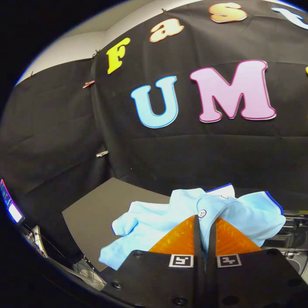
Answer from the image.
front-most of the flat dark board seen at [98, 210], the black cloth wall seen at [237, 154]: the flat dark board
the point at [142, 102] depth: 86.5 cm
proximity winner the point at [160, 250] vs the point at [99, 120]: the point at [160, 250]
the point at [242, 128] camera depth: 54.4 cm
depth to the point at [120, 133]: 113.9 cm
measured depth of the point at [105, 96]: 109.6 cm
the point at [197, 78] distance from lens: 58.0 cm
